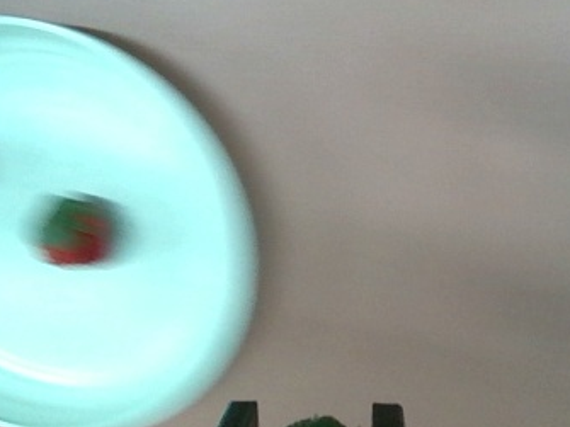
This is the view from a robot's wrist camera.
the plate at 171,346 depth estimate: 12.7 inches
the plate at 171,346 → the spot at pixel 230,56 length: 5.5 inches
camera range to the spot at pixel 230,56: 11.6 inches
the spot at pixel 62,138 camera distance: 12.3 inches
